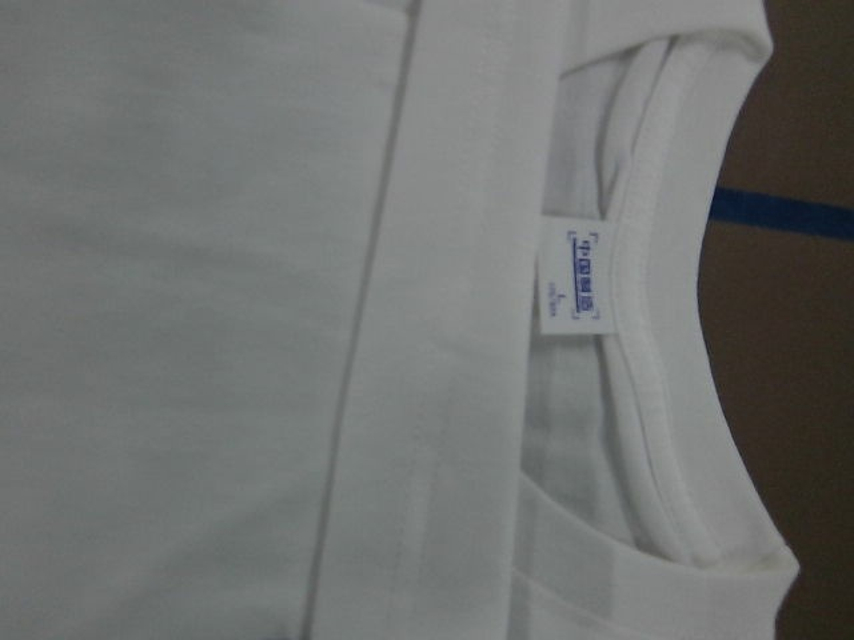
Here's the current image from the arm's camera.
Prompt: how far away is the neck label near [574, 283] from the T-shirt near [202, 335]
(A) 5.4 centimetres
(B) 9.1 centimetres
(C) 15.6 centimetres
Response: (B) 9.1 centimetres

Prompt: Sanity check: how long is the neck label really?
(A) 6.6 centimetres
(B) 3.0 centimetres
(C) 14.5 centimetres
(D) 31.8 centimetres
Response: (B) 3.0 centimetres

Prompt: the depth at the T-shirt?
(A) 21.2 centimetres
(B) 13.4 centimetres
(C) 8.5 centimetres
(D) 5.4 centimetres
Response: (B) 13.4 centimetres

